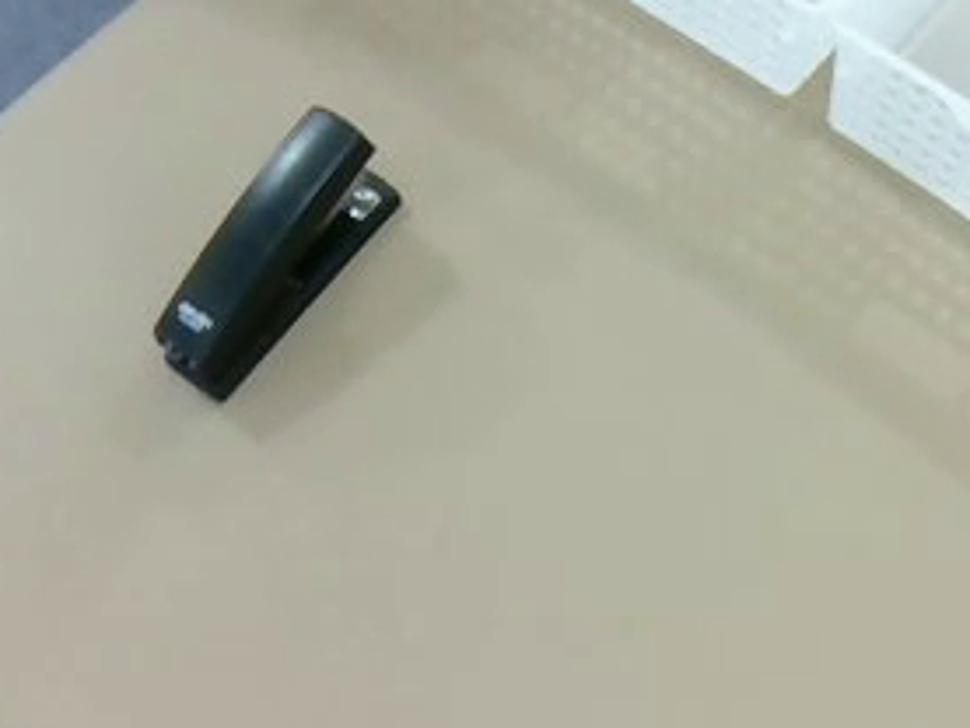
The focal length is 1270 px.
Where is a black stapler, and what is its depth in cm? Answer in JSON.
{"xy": [313, 201], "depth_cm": 48.5}
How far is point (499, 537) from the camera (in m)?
0.48
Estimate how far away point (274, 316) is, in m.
0.51
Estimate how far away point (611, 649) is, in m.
0.47
